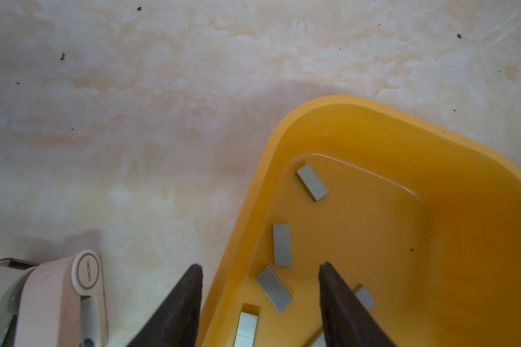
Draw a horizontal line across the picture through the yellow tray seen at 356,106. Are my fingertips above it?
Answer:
no
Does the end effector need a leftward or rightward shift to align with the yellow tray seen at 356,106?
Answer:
right
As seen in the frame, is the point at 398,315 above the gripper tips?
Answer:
no
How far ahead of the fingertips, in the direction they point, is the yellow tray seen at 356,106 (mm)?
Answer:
67
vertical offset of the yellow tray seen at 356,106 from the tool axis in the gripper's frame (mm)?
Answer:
50 up
